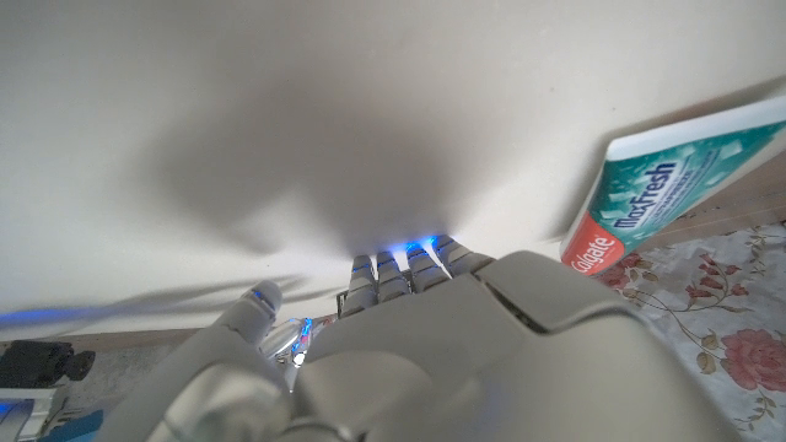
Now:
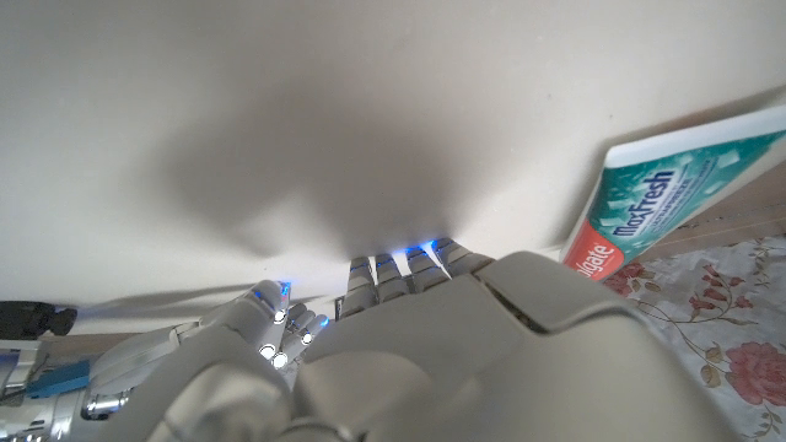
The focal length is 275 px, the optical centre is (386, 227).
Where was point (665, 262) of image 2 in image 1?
[662, 251]
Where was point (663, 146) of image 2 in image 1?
[665, 138]
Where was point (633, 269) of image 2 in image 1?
[631, 259]
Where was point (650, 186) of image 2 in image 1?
[651, 178]
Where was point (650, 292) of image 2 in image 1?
[647, 282]
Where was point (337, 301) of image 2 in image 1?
[339, 296]
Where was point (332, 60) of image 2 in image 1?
[330, 57]
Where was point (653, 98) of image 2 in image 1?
[657, 90]
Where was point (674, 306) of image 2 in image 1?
[671, 295]
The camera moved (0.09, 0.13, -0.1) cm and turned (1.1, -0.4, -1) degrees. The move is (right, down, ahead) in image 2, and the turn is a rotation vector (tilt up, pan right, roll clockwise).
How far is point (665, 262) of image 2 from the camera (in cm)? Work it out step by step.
Same point in image 1: (662, 251)
Lens distortion: small
Without the rotation = (662, 251) rotated by (-1.1, 0.4, 1) degrees = (666, 261)
Parallax in x = 666 - 665 = 1 px, too small to triangulate
Depth by eye ≈ 51.0 cm
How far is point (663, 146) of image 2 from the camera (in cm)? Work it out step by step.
Same point in image 1: (665, 138)
Lens distortion: small
Without the rotation = (665, 138) rotated by (-1.1, 0.4, 1) degrees = (669, 148)
Parallax in x = 669 - 663 = 6 px, too small to triangulate
Depth by eye ≈ 10.1 cm
